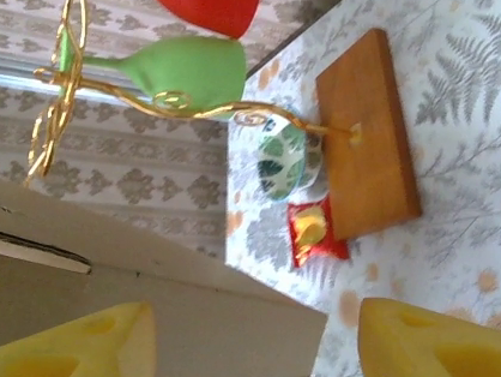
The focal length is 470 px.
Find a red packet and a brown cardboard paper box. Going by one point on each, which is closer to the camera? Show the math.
Red packet: pixel (311, 221), depth ≈ 56.8 cm
Brown cardboard paper box: pixel (10, 262), depth ≈ 13.0 cm
Depths: 13.0 < 56.8
Closer to the camera: brown cardboard paper box
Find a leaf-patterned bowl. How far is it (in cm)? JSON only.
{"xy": [289, 163], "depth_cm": 64.1}
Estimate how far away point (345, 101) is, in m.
0.543
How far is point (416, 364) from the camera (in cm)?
6.6
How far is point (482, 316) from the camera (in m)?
0.371
